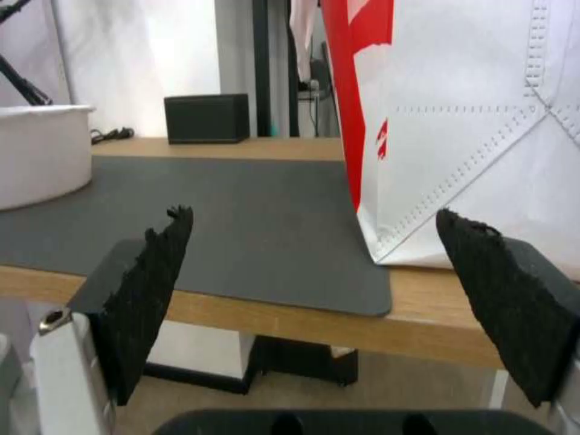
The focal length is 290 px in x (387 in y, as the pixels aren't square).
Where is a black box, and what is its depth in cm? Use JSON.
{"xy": [198, 118], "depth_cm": 78.2}
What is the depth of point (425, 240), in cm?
23.4
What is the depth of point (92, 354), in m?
0.07
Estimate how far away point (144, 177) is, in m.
0.54
